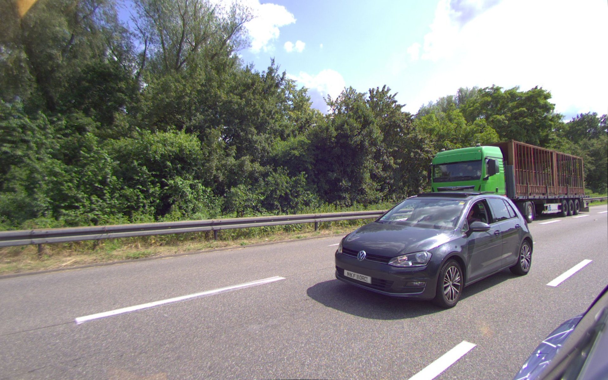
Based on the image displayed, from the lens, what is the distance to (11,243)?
6.48m

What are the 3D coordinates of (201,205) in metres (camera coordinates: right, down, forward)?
(-3.96, 0.75, 12.69)

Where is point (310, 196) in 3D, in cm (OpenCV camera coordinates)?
(51, 46, 1529)

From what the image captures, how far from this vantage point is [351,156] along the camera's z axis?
17889mm

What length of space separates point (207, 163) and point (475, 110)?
35386 millimetres

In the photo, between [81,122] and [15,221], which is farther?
[81,122]

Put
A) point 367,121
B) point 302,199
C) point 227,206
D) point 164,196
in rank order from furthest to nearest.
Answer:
1. point 367,121
2. point 302,199
3. point 227,206
4. point 164,196

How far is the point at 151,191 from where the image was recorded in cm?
1154

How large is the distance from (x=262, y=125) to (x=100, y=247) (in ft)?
49.5

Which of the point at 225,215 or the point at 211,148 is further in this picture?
the point at 211,148

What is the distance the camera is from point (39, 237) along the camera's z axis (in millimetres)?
6811

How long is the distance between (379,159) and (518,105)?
3240 centimetres

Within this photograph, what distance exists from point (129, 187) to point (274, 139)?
11.0 metres

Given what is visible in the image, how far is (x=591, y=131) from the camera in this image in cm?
5616

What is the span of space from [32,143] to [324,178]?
47.4ft

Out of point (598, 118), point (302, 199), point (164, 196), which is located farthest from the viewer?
point (598, 118)

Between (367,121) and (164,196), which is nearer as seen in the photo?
(164,196)

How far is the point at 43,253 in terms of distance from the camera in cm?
684

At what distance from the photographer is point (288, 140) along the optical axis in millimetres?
19663

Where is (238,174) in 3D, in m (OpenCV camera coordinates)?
(-2.79, -0.53, 14.32)

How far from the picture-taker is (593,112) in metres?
57.4

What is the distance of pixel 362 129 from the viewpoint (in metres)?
17.9

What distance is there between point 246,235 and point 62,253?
16.3 feet
